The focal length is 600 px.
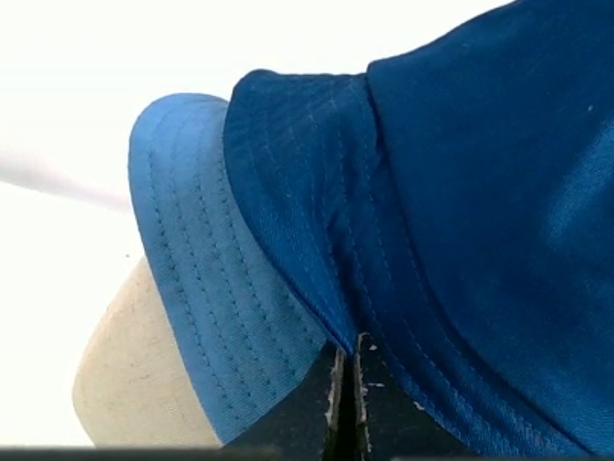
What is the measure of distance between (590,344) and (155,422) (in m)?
0.128

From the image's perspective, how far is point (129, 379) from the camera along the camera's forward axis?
18.5 centimetres

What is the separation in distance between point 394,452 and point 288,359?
7.0 centimetres

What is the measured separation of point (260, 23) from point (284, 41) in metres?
0.046

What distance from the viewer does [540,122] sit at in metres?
0.152

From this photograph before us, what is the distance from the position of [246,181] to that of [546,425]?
3.82 inches

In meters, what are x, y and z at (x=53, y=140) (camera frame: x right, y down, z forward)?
(-0.277, -0.097, 0.686)

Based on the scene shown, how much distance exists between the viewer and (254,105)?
171 mm

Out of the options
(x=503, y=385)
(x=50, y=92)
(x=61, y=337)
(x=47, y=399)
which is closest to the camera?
(x=503, y=385)

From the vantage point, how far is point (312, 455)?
0.076 metres

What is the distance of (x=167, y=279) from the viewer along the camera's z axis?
15.5 cm

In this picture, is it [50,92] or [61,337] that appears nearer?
[61,337]

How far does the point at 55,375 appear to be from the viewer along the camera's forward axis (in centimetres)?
52.6

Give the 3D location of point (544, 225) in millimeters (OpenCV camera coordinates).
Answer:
(60, -1, 146)

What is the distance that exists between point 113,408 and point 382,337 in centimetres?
9.7

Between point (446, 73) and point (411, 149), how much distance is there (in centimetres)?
2.6

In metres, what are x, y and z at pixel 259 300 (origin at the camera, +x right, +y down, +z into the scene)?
(-0.012, 0.018, 0.148)

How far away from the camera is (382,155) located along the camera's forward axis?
15.8 cm

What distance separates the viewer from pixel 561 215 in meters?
0.146

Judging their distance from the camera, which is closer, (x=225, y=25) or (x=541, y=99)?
(x=541, y=99)

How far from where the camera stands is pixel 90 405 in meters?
0.193

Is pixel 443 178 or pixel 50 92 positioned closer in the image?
pixel 443 178

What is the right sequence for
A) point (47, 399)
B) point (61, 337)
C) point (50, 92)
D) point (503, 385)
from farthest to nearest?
point (50, 92)
point (61, 337)
point (47, 399)
point (503, 385)
